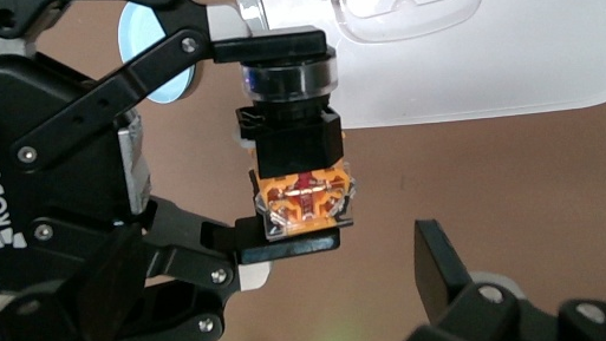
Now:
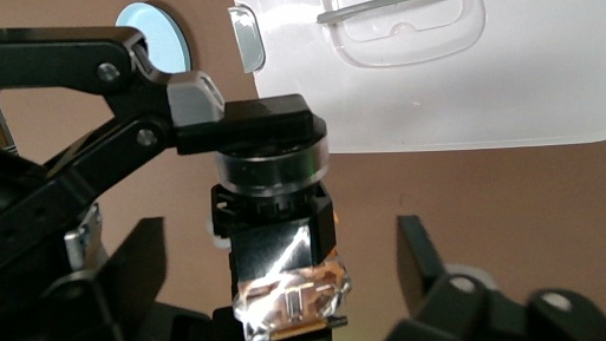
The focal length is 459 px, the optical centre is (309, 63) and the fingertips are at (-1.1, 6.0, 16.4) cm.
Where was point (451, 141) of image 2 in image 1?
[451, 111]
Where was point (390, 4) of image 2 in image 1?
out of view
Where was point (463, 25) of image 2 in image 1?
out of view
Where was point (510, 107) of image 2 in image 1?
[507, 76]
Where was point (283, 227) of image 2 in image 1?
[299, 132]
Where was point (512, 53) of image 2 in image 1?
[508, 23]
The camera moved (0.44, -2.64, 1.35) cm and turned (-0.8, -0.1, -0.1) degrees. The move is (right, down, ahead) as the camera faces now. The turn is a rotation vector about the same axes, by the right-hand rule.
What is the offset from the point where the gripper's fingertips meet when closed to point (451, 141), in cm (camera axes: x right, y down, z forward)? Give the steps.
Match in image 1: (451, 111)
Lens distortion: small
With the camera's turn undone = (451, 111) rotated by (0.8, 0.1, 0.1) degrees = (452, 105)
Shift in y = 105 - 141 = -36 px
Pixels from centre = 105 - 63 = 42 px
Depth = (focal length * move down - pixels from centre * move ahead) / shift = (459 * (-2.64) - 42 * 1.35) / (-36) = (-1211.76 - 56.7) / (-36) = -1268.46 / (-36) = 35.2 cm
Right of the camera = (x - centre x) * depth / focal length = (451 - 309) * 35.2 / 459 = 10.9 cm
Down from the camera = (y - centre y) * depth / focal length = (141 - 63) * 35.2 / 459 = 6.0 cm
Offset = (right, down, depth) - fingertips = (10.9, 6.0, 35.2) - (-1.1, 6.0, 16.4) = (12.0, 0.0, 18.8) cm
Between the fingers? no
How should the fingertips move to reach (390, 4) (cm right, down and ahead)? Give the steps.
Match in image 1: out of view, so can't triangulate
Depth by eye: about 34.3 cm
Right of the camera = (x - centre x) * depth / focal length = (390 - 309) * 34.3 / 459 = 6.1 cm
Down from the camera = (y - centre y) * depth / focal length = (4 - 63) * 34.3 / 459 = -4.4 cm
Offset = (right, down, depth) - fingertips = (6.1, -4.4, 34.3) - (-1.1, 6.0, 16.4) = (7.2, -10.4, 17.9) cm
Between the fingers? no
